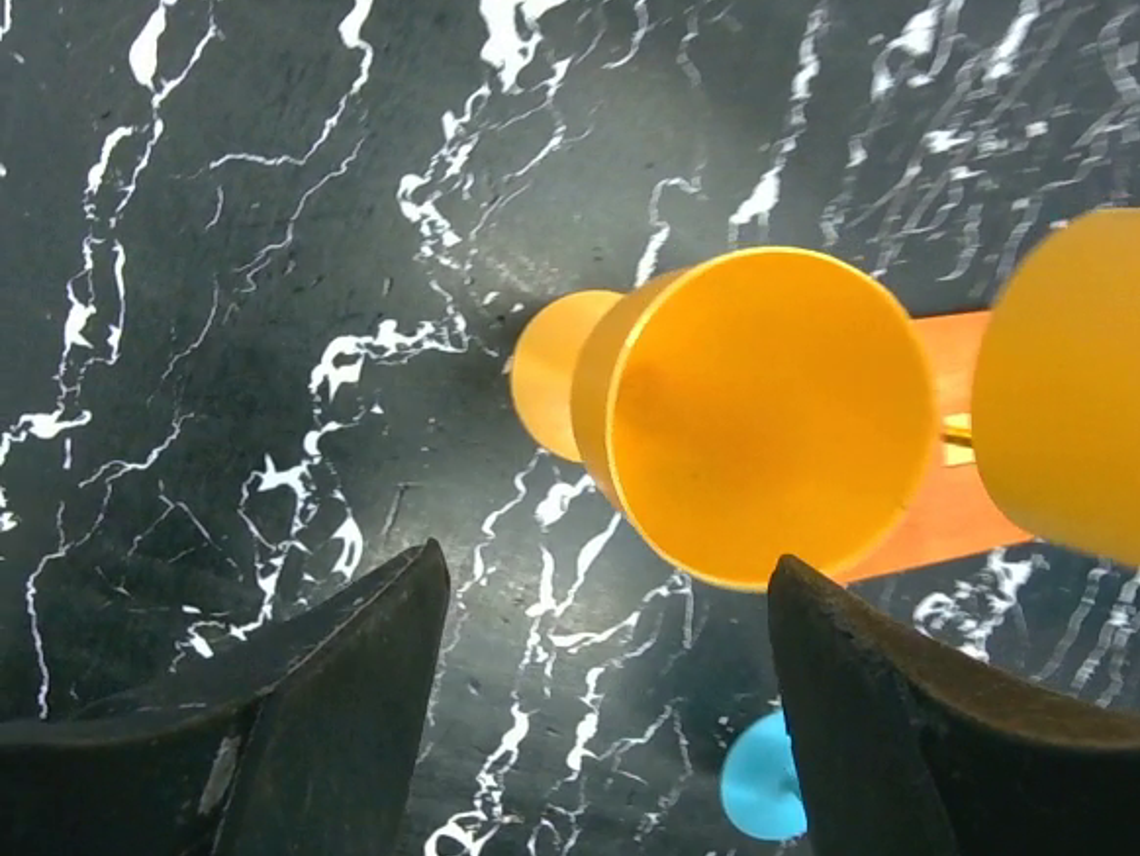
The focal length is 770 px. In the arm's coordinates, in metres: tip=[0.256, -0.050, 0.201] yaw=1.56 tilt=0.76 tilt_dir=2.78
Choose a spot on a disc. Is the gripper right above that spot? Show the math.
Disc: at (764, 808)
Where the gripper would land: (477, 445)
Error right in the picture ~ 0.140 m
Error up in the picture ~ -0.193 m
Picture right, in the arm's axes = (cos(yaw), sin(yaw)) = (cos(1.56), sin(1.56)) = (0.011, 1.000)
Picture up, in the arm's axes = (-sin(yaw), cos(yaw)) = (-1.000, 0.011)
Move = error right * picture right + error up * picture up = 0.140 * (0.011, 1.000) + (-0.193) * (-1.000, 0.011) = (0.195, 0.138) m
Target = tip + move = (0.256, -0.050) + (0.195, 0.138) = (0.451, 0.088) m
Length of the move = sqrt(0.195**2 + 0.138**2) = 0.239 m
Lined up (within 0.02 m)? 0.239 >= 0.02, so no
